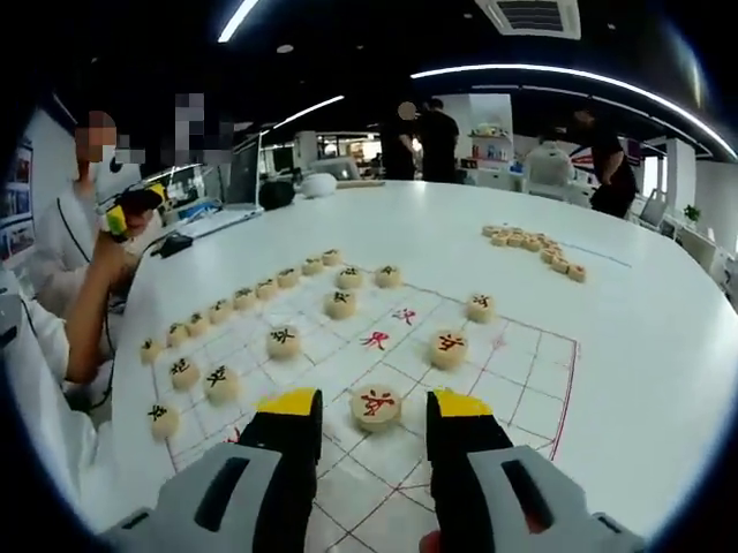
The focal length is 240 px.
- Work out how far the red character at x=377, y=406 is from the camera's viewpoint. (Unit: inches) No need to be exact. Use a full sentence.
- The red character at x=377, y=406 appears at a camera distance of 4 inches.
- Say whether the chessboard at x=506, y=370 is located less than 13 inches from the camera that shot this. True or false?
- true
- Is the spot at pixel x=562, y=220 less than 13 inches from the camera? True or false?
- false
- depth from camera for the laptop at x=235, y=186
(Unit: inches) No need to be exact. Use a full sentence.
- The laptop at x=235, y=186 has a depth from the camera of 30 inches.
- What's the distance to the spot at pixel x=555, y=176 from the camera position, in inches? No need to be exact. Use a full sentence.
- The distance between the lens and the spot at pixel x=555, y=176 is 68 inches.
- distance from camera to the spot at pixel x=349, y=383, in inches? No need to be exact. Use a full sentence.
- The picture puts the spot at pixel x=349, y=383 at a depth of 6 inches.
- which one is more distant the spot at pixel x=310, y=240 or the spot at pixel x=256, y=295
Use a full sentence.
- Ranking the spot at pixel x=310, y=240 and the spot at pixel x=256, y=295 by depth, the farther comes out as the spot at pixel x=310, y=240.
